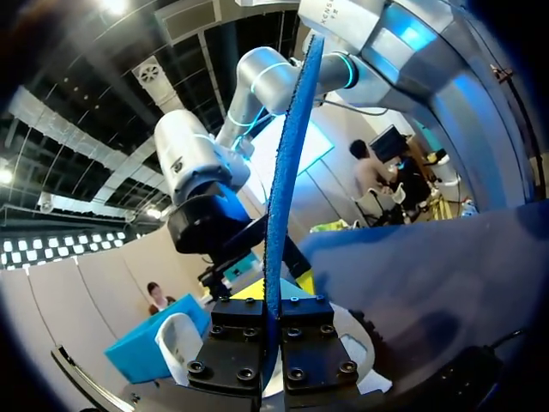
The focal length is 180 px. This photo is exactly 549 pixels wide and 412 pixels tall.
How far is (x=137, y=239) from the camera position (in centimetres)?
208.4

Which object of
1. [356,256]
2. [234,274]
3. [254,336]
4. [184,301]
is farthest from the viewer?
[234,274]

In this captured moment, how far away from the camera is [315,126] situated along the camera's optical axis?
1.682 metres

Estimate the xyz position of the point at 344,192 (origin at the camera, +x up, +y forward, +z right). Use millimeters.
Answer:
(204, 1966, 819)

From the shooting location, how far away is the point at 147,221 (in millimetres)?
5655

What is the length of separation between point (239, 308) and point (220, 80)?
5.242 metres

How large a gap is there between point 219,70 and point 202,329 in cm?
502.0

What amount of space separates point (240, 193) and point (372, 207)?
164.9 cm

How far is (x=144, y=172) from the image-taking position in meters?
4.195

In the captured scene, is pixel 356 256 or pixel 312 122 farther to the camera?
pixel 312 122

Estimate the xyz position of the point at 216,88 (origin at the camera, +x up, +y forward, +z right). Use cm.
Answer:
(326.3, 390.5, -151.5)

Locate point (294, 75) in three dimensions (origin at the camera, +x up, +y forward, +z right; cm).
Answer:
(30.2, 32.4, 4.8)

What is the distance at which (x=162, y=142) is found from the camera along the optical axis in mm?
240

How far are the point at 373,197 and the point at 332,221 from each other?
617 mm

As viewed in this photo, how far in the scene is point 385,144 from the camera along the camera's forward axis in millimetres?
1936

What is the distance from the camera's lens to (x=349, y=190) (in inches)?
76.40

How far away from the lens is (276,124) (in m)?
1.810

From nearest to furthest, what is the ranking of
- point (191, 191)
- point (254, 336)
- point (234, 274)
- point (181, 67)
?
point (254, 336) < point (191, 191) < point (234, 274) < point (181, 67)

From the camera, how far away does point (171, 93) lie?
9.754 feet

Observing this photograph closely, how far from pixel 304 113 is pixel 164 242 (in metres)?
2.875

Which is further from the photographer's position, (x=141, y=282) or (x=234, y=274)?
(x=141, y=282)

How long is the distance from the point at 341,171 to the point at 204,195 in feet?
6.940

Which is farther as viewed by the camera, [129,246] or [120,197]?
[120,197]
